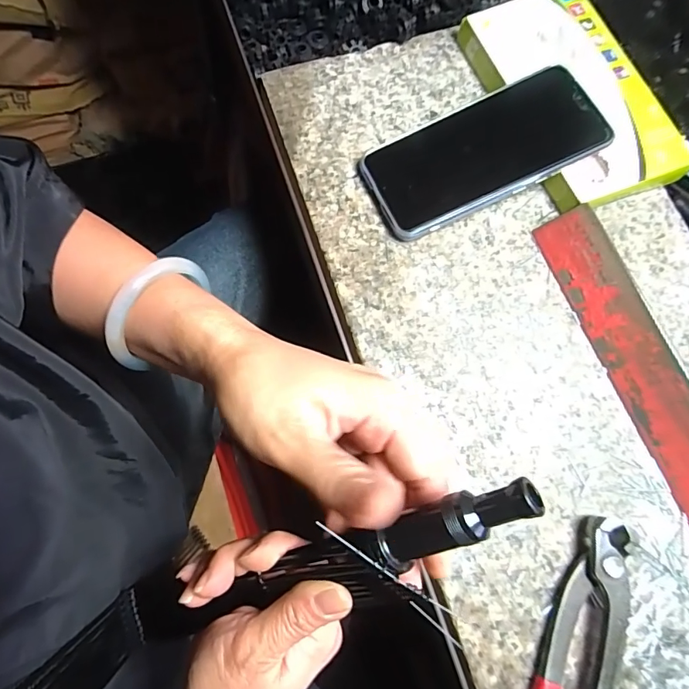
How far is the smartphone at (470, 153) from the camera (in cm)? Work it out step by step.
Edges: (375, 206), (591, 101)
Actual span across the line of sight ≈ 17.0 cm
Span in the image = √((591 - 375)² + (206 - 101)²) = 240 px
Focal length ≈ 440 px
Distance from the camera = focal length × actual span / span in the image = 440 × 17.0 / 240 = 31.2 cm
